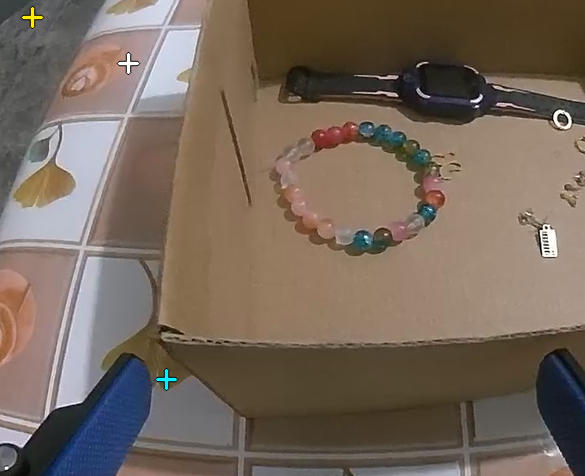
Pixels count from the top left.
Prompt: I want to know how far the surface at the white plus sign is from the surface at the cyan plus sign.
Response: 23.7 cm

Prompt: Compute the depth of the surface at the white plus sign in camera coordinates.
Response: 33.4 cm

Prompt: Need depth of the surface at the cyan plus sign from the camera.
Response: 21.6 cm

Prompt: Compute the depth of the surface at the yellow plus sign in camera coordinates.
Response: 125.9 cm

